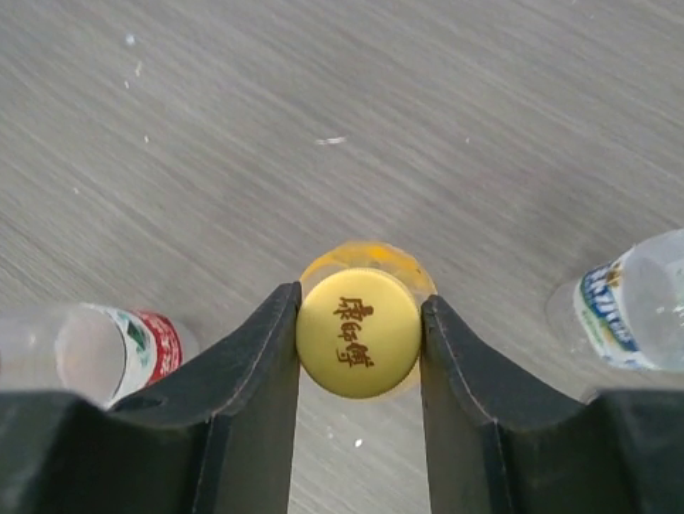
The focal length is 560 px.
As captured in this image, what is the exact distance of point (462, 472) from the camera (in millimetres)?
77

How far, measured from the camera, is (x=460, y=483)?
78 millimetres

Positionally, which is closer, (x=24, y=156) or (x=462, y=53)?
(x=462, y=53)

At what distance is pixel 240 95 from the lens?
47.7cm

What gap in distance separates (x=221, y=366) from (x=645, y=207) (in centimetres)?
42.4

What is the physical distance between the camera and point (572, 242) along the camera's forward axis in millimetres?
426

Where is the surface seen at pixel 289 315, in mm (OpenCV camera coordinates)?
(-11, 13, 123)

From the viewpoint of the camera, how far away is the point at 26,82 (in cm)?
50.2

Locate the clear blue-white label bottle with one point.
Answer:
(674, 312)

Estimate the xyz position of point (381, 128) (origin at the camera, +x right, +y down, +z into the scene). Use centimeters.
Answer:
(3.3, -10.8, 45.8)

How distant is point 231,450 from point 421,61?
0.443 meters

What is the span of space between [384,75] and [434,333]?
1.287ft

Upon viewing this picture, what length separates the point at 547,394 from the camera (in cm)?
7.9

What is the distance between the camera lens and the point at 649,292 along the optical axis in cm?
25.8

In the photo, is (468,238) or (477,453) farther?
(468,238)

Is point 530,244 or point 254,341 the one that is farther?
point 530,244

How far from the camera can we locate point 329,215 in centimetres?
45.1

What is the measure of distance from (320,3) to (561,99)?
225 millimetres
